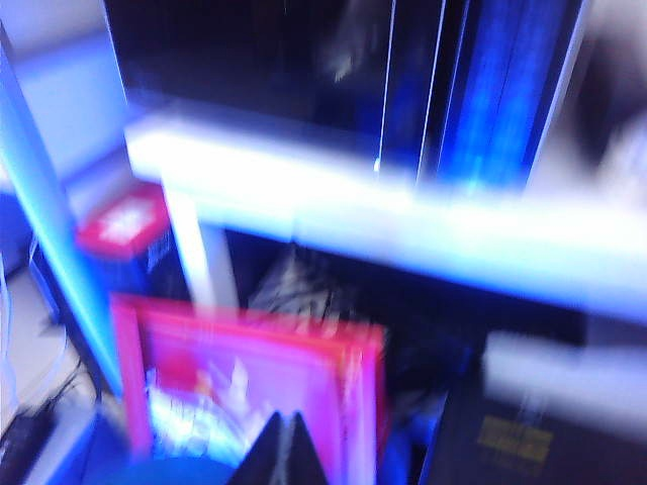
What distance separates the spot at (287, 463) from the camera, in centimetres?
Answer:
About 8.0 centimetres
